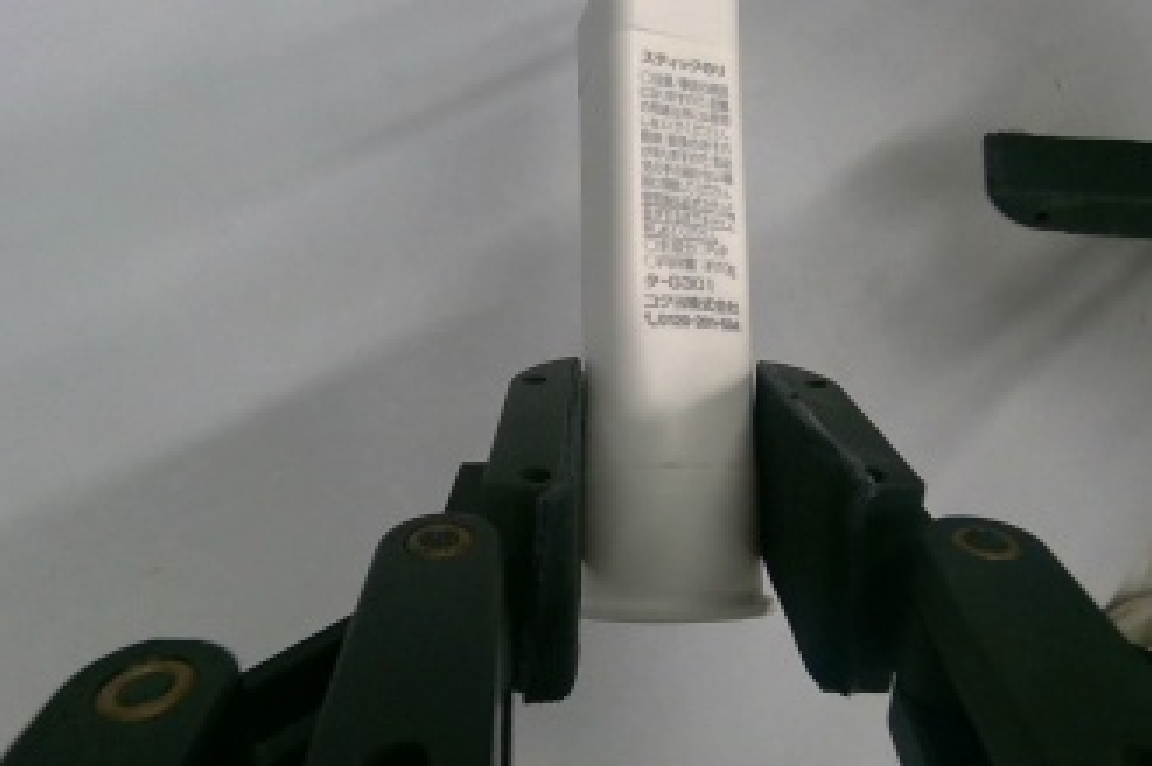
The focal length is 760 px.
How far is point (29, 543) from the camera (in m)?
0.112
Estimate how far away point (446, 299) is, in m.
0.141
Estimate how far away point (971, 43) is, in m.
0.211
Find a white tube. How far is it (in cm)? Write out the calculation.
Pixel: (670, 459)
Opposite edges: (586, 311), (747, 309)
Size in the image = √((747 − 586)² + (311 − 309)²) = 161 px
Physical size ≈ 2.1 cm
Depth = focal length × physical size / size in the image = 760 × 2.1 / 161 = 9.9 cm
